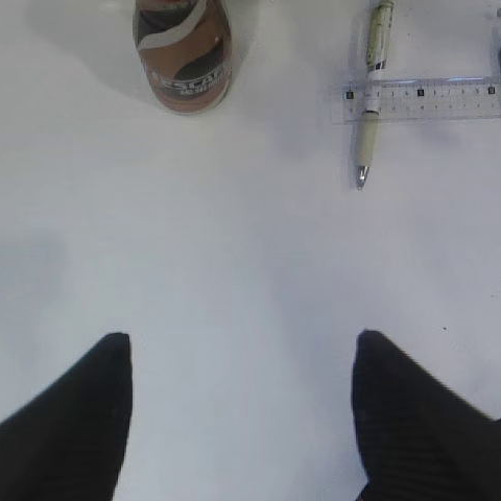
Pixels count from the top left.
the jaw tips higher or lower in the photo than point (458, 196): Lower
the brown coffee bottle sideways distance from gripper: Left by 2.9 cm
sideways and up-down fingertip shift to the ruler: Right by 16.2 cm, up by 3.0 cm
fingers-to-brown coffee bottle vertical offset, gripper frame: Up by 7.3 cm
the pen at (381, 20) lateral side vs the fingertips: Right
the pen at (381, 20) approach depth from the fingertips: 30.1 cm
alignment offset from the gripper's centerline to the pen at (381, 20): Right by 10.2 cm, up by 8.3 cm
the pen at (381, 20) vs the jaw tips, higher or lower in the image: Higher
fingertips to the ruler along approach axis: 28.1 cm
